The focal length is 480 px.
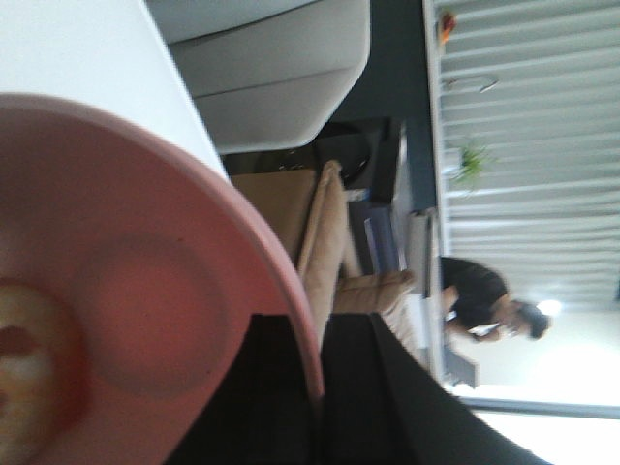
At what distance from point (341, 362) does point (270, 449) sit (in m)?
0.03

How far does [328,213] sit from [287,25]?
710mm

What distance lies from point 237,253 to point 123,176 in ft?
0.12

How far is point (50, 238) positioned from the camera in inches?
5.80

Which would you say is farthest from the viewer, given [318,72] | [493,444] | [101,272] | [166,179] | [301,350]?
[318,72]

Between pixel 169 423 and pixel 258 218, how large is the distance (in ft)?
0.28

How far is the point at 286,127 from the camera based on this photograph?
1.01 meters

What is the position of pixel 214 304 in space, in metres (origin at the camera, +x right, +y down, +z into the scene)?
(-0.029, 0.026, 0.148)

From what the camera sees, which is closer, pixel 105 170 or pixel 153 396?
pixel 105 170

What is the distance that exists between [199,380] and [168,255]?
0.136 feet

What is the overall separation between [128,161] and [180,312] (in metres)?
0.05

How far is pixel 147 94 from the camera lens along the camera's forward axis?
0.54 m

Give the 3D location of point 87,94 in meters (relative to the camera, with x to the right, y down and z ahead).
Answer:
(-0.206, -0.119, 0.453)

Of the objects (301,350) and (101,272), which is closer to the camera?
(301,350)

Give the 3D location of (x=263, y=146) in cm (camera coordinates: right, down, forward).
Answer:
(-9.4, -16.3, 104.0)

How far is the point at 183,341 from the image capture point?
153 millimetres

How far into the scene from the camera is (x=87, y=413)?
0.16 meters

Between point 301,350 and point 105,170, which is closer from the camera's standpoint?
point 301,350

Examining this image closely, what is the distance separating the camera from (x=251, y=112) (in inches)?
40.41

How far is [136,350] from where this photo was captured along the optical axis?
156mm

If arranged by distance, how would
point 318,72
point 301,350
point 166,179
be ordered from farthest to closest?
point 318,72 > point 166,179 > point 301,350

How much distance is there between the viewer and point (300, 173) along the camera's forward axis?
1.68 m

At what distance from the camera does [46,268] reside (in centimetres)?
15.2
